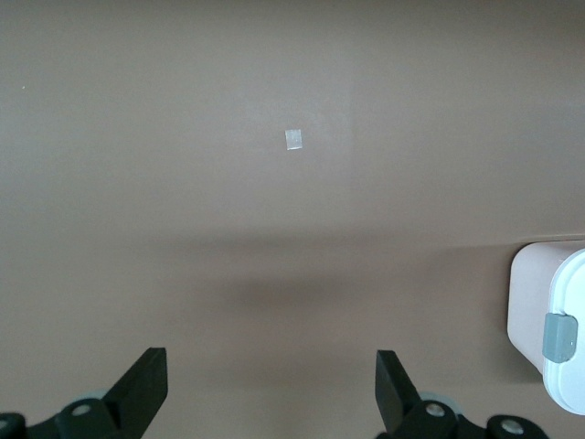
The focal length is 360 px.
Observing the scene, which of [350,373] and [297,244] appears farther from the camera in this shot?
[350,373]

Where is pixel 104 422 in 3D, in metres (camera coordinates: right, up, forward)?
(-0.054, -0.056, 0.099)

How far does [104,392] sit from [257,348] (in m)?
0.284

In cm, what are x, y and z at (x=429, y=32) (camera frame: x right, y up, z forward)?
(20.3, 29.0, 53.3)

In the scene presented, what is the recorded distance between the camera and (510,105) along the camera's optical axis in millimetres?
555

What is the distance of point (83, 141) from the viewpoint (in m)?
0.551

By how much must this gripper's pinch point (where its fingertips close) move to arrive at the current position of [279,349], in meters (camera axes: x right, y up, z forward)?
(-0.018, -0.158, 0.454)

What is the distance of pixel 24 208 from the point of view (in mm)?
567

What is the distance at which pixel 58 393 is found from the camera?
62.4 cm

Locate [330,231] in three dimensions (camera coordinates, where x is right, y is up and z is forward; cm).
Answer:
(5.8, -1.4, 58.4)

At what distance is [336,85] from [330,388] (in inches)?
20.28

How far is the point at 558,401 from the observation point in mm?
486

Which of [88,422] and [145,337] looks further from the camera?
[145,337]

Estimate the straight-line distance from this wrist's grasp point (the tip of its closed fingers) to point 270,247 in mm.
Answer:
424

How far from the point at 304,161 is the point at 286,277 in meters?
0.194

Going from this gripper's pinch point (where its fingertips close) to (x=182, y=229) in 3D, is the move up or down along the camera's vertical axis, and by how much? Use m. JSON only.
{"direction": "up", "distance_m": 0.053}

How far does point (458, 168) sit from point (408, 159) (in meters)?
0.084

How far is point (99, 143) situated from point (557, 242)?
0.749 metres

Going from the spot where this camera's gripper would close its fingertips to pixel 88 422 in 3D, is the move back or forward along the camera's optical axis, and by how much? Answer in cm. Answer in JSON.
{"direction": "back", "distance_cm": 6.6}

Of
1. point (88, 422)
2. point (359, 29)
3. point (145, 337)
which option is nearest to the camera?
point (88, 422)

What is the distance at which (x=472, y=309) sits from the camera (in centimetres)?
61.2

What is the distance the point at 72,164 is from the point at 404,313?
59.8cm

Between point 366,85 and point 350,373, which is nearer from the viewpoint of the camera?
point 366,85

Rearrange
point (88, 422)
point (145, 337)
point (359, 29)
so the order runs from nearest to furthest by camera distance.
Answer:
point (88, 422), point (359, 29), point (145, 337)

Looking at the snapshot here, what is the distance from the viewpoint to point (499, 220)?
586 mm

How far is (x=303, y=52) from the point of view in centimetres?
53.5

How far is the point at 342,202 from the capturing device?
0.576 metres
